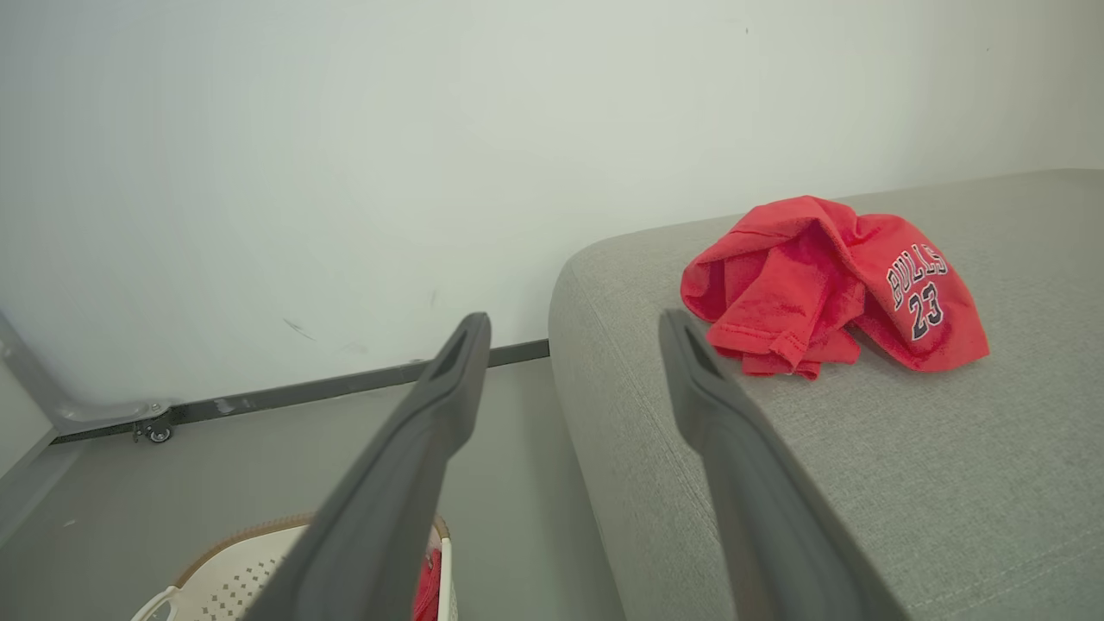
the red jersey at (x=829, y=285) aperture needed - 0.114 m
